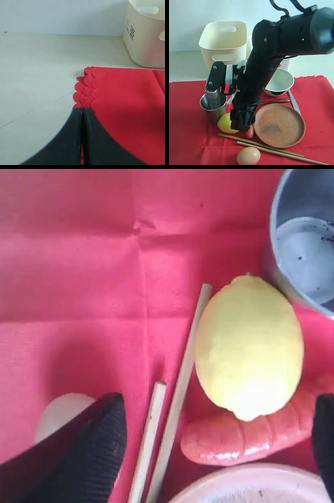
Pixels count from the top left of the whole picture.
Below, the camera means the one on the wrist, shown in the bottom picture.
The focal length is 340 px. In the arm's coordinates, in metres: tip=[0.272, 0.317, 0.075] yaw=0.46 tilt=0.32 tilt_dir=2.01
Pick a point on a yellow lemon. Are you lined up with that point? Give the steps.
Yellow lemon: pixel (249, 347)
Going straight down, the gripper lands at: (219, 390)
Error right in the picture: about 0.013 m
Error up in the picture: about 0.022 m
Picture right, in the arm's axes = (cos(yaw), sin(yaw)) = (cos(0.46), sin(0.46)) = (0.896, 0.444)
Picture up, in the arm's axes = (-sin(yaw), cos(yaw)) = (-0.444, 0.896)
Move = error right * picture right + error up * picture up = 0.013 * (0.896, 0.444) + 0.022 * (-0.444, 0.896) = (0.002, 0.025) m
Target = tip + move = (0.272, 0.317) + (0.002, 0.025) = (0.274, 0.342) m
Length of the move = sqrt(0.002^2 + 0.025^2) = 0.025 m
Lined up (within 0.02 m)? 0.025 >= 0.02, so no
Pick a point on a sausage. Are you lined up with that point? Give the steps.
Sausage: pixel (254, 436)
Going straight down, the gripper lands at: (219, 390)
Error right in the picture: about 0.019 m
Error up in the picture: about -0.029 m
Picture right, in the arm's axes = (cos(yaw), sin(yaw)) = (cos(0.46), sin(0.46)) = (0.896, 0.444)
Picture up, in the arm's axes = (-sin(yaw), cos(yaw)) = (-0.444, 0.896)
Move = error right * picture right + error up * picture up = 0.019 * (0.896, 0.444) + (-0.029) * (-0.444, 0.896) = (0.030, -0.018) m
Target = tip + move = (0.272, 0.317) + (0.030, -0.018) = (0.302, 0.299) m
Length of the move = sqrt(0.030^2 + (-0.018)^2) = 0.035 m
Lined up (within 0.02 m)? 0.035 >= 0.02, so no
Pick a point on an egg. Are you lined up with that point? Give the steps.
Egg: pixel (62, 413)
Going straight down, the gripper lands at: (219, 390)
Error right in the picture: about -0.084 m
Error up in the picture: about -0.018 m
Picture right, in the arm's axes = (cos(yaw), sin(yaw)) = (cos(0.46), sin(0.46)) = (0.896, 0.444)
Picture up, in the arm's axes = (-sin(yaw), cos(yaw)) = (-0.444, 0.896)
Move = error right * picture right + error up * picture up = -0.084 * (0.896, 0.444) + (-0.018) * (-0.444, 0.896) = (-0.067, -0.053) m
Target = tip + move = (0.272, 0.317) + (-0.067, -0.053) = (0.205, 0.264) m
Length of the move = sqrt((-0.067)^2 + (-0.053)^2) = 0.085 m
Lined up (within 0.02 m)? 0.085 >= 0.02, so no
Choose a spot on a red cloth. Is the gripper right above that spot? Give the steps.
Red cloth: pixel (82, 260)
Going straight down, the gripper lands at: (219, 390)
Error right in the picture: about -0.081 m
Error up in the picture: about 0.066 m
Picture right, in the arm's axes = (cos(yaw), sin(yaw)) = (cos(0.46), sin(0.46)) = (0.896, 0.444)
Picture up, in the arm's axes = (-sin(yaw), cos(yaw)) = (-0.444, 0.896)
Move = error right * picture right + error up * picture up = -0.081 * (0.896, 0.444) + 0.066 * (-0.444, 0.896) = (-0.102, 0.023) m
Target = tip + move = (0.272, 0.317) + (-0.102, 0.023) = (0.170, 0.340) m
Length of the move = sqrt((-0.102)^2 + 0.023^2) = 0.105 m
Lined up (within 0.02 m)? 0.105 >= 0.02, so no
